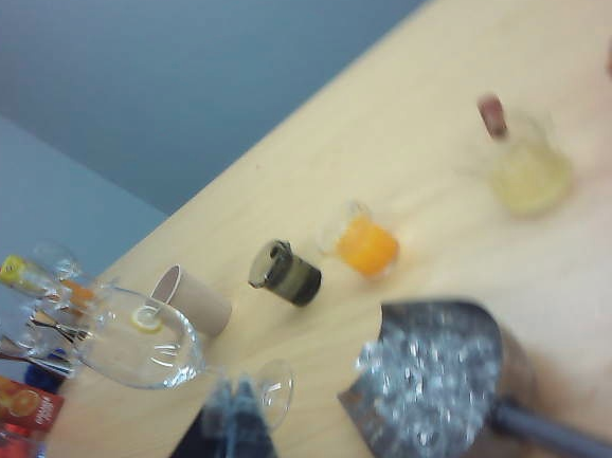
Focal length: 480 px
### Across and up/down, how far is the handle at (514, 420) from where the TCP is pointing?
Relative to where the gripper currently aims, the handle at (514, 420) lies 5 inches to the right and 6 inches down.

### What distance separates the handle at (514, 420) from the camera?
By my estimate, the handle at (514, 420) is 10 inches from the camera.

